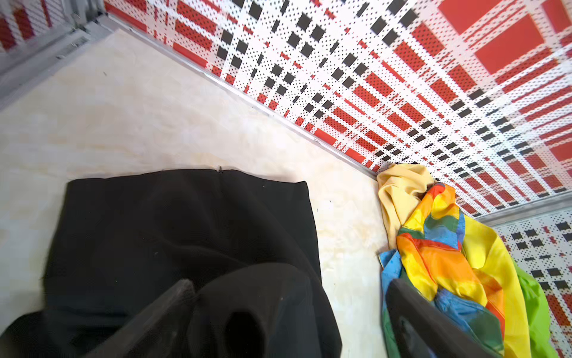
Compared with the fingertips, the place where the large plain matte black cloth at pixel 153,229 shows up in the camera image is higher.
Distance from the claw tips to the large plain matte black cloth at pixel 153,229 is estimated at 17.6 centimeters.
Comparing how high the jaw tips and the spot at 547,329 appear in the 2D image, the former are higher.
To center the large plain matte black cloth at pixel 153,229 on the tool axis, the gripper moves 13.6 centimeters left and 4.8 centimeters down.
